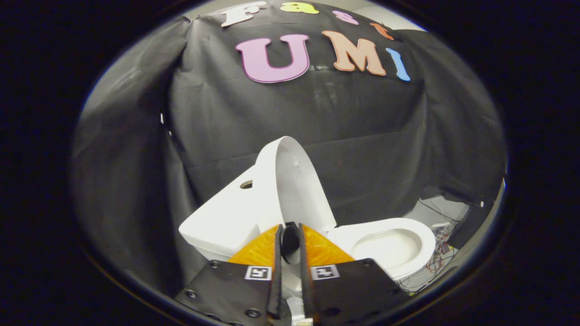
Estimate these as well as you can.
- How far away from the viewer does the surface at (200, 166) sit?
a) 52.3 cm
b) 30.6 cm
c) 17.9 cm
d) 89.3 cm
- a
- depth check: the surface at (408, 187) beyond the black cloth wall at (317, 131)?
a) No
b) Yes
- b
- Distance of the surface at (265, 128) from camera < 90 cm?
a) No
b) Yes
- b
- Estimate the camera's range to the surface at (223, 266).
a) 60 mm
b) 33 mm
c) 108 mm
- a
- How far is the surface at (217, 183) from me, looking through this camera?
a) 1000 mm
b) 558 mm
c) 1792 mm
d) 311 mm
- b
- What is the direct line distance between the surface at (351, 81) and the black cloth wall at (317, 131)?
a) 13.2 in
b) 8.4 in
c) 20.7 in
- a
